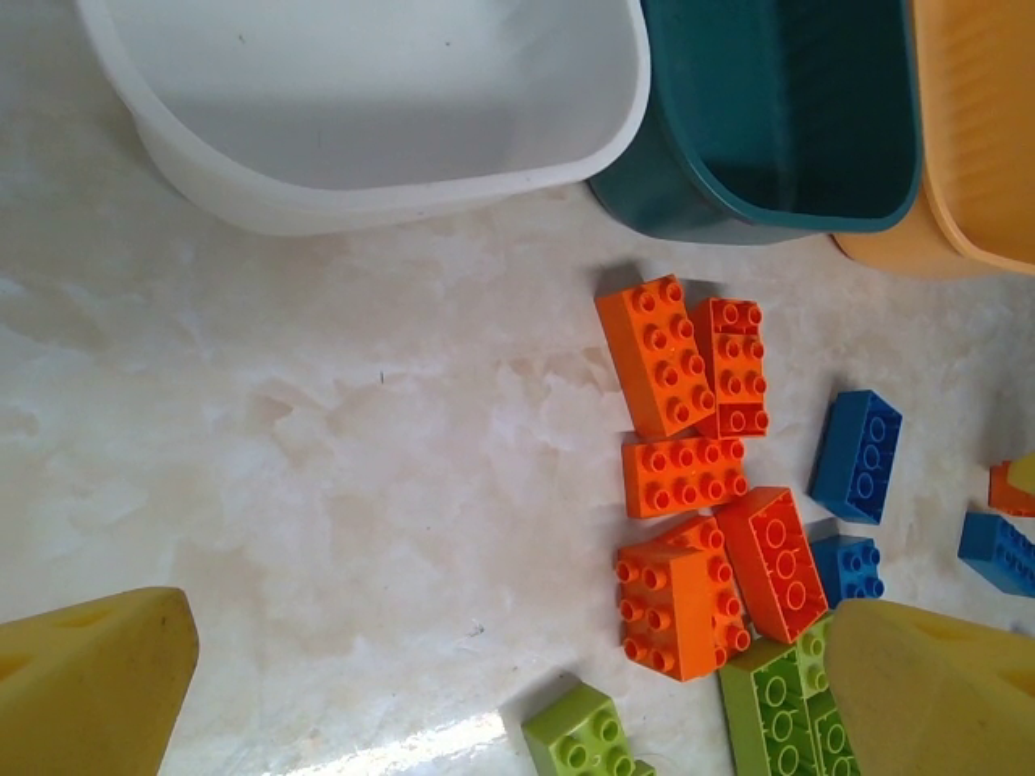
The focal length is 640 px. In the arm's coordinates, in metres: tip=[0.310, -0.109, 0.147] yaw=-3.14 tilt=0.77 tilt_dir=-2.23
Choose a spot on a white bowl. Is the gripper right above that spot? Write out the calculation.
White bowl: pixel (299, 117)
Where the gripper would land: (301, 542)
Gap right in the image: about -0.009 m
Gap up in the image: about 0.143 m
Image right, in the arm's axes = (cos(yaw), sin(yaw)) = (cos(-3.14), sin(-3.14)) = (-1.000, -0.002)
Image up, in the arm's axes = (-sin(yaw), cos(yaw)) = (0.002, -1.000)
Move = gap right * image right + gap up * image up = -0.009 * (-1.000, -0.002) + 0.143 * (0.002, -1.000) = (0.009, -0.143) m
Target = tip + move = (0.310, -0.109) + (0.009, -0.143) = (0.319, -0.252) m
Length of the move = sqrt(0.009^2 + (-0.143)^2) = 0.143 m
Lined up (within 0.02 m)? 0.143 >= 0.02, so no
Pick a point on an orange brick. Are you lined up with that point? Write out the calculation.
Orange brick: pixel (649, 330)
Where the gripper would land: (301, 542)
Gap right in the image: about 0.130 m
Gap up in the image: about 0.082 m
Image right, in the arm's axes = (cos(yaw), sin(yaw)) = (cos(-3.14), sin(-3.14)) = (-1.000, -0.002)
Image up, in the arm's axes = (-sin(yaw), cos(yaw)) = (0.002, -1.000)
Move = gap right * image right + gap up * image up = 0.130 * (-1.000, -0.002) + 0.082 * (0.002, -1.000) = (-0.130, -0.082) m
Target = tip + move = (0.310, -0.109) + (-0.130, -0.082) = (0.180, -0.191) m
Length of the move = sqrt((-0.130)^2 + (-0.082)^2) = 0.154 m
Lined up (within 0.02 m)? 0.154 >= 0.02, so no
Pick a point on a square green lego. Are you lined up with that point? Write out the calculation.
Square green lego: pixel (764, 699)
Where the gripper would land: (301, 542)
Gap right in the image: about 0.197 m
Gap up in the image: about -0.074 m
Image right, in the arm's axes = (cos(yaw), sin(yaw)) = (cos(-3.14), sin(-3.14)) = (-1.000, -0.002)
Image up, in the arm's axes = (-sin(yaw), cos(yaw)) = (0.002, -1.000)
Move = gap right * image right + gap up * image up = 0.197 * (-1.000, -0.002) + (-0.074) * (0.002, -1.000) = (-0.197, 0.074) m
Target = tip + move = (0.310, -0.109) + (-0.197, 0.074) = (0.113, -0.035) m
Length of the move = sqrt((-0.197)^2 + 0.074^2) = 0.210 m
Lined up (within 0.02 m)? 0.210 >= 0.02, so no
